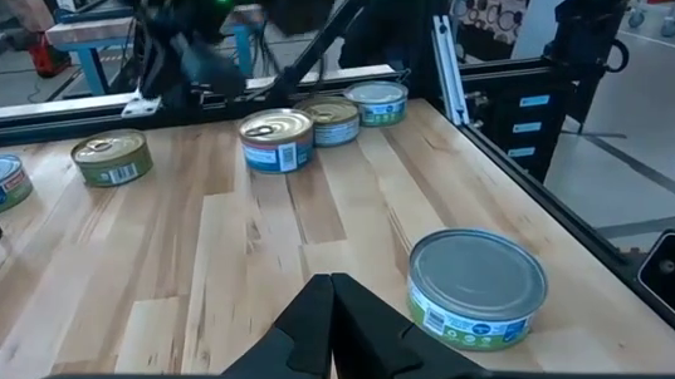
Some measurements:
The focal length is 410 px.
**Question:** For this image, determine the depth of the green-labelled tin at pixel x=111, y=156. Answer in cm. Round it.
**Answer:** 45 centimetres

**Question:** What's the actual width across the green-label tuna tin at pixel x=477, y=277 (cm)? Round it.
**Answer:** 8 centimetres

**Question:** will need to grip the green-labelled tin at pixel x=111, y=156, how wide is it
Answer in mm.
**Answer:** 75 millimetres

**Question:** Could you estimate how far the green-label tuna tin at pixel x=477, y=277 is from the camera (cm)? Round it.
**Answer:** 26 centimetres

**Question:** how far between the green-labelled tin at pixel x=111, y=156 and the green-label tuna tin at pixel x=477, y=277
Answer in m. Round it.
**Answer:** 0.39 metres

